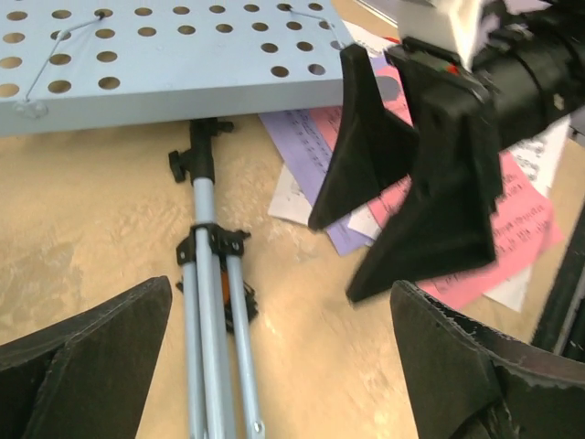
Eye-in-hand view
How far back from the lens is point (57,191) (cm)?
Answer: Maybe 39.6 centimetres.
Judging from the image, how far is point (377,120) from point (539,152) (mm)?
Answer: That's roughly 358 millimetres.
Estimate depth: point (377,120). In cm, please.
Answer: I'd estimate 24.8 centimetres.
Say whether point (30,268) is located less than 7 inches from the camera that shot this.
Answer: No
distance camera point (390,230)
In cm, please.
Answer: It's about 20.3 centimetres away.
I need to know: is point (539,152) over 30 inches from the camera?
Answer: No
